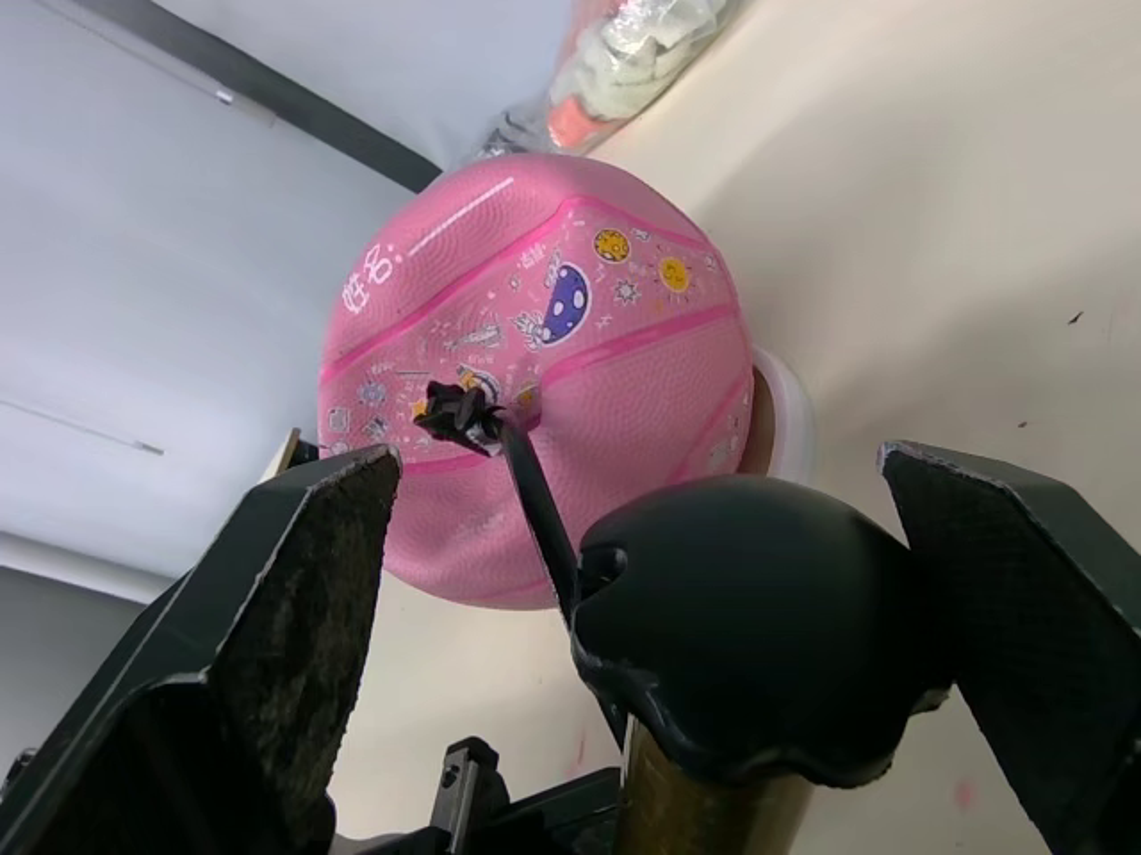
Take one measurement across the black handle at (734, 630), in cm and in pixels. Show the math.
True size ~ 3.8 cm
Opposite edges: (570, 625), (921, 636)
Size in pixels = sqrt((921 - 570)**2 + (636 - 625)**2) = 351 px
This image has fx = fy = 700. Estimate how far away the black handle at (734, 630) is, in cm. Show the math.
Distance from the camera = focal length * true size / size in pixels = 700 * 3.8 / 351 = 7.6 cm
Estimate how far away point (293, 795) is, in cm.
6.5
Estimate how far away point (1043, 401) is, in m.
0.171
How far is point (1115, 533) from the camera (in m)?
0.065
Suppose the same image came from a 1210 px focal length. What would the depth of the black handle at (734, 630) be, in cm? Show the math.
Distance from the camera = focal length * true size / size in pixels = 1210 * 3.8 / 351 = 13.1 cm
